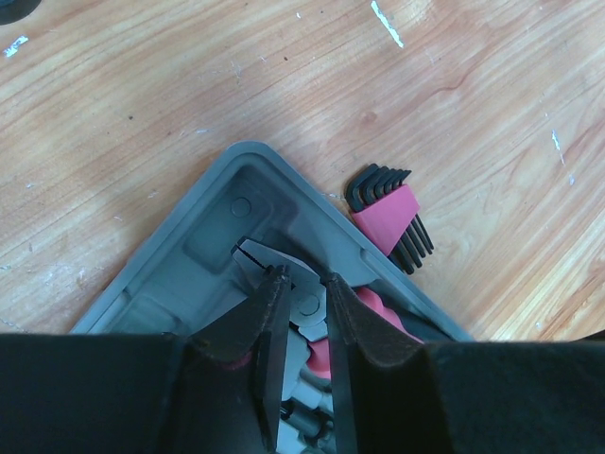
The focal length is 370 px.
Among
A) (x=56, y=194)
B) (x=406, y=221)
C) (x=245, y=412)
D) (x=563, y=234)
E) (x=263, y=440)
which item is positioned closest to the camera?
(x=245, y=412)

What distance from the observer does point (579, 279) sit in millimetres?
265

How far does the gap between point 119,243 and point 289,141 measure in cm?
8.4

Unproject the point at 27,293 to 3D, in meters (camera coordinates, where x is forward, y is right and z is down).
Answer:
(0.134, -0.103, 0.023)

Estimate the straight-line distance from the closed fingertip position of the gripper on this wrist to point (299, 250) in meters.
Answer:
0.012

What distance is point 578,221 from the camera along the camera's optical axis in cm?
25.8

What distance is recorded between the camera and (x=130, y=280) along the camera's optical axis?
0.439 feet

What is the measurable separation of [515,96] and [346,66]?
11.8 centimetres

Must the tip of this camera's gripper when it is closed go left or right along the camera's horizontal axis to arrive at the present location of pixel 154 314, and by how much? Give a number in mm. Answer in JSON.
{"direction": "left", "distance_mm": 59}

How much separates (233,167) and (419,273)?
0.398 feet

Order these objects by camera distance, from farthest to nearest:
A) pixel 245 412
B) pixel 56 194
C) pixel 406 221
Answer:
pixel 406 221 → pixel 56 194 → pixel 245 412

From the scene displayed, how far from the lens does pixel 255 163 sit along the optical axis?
14.2 centimetres

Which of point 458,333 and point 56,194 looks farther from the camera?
point 458,333

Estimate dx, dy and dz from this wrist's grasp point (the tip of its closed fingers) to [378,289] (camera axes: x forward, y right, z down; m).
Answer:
(0.020, 0.033, 0.009)

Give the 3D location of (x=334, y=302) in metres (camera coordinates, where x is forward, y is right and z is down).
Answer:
(0.108, 0.008, 0.021)

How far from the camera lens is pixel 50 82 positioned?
5.14 inches

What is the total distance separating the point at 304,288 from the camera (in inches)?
6.06

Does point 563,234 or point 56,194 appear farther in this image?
point 563,234

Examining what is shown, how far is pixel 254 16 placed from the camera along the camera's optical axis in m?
0.157

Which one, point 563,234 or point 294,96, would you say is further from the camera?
point 563,234

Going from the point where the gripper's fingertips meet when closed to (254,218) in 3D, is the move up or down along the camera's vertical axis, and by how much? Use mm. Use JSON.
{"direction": "up", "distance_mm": 24}

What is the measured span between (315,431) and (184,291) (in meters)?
0.087

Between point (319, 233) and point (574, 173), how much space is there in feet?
0.680

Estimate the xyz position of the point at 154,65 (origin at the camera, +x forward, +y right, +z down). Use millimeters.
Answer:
(143, -60, -64)

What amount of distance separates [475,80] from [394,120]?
6.1cm

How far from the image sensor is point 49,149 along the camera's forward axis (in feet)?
0.434

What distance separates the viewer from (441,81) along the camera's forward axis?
0.199m
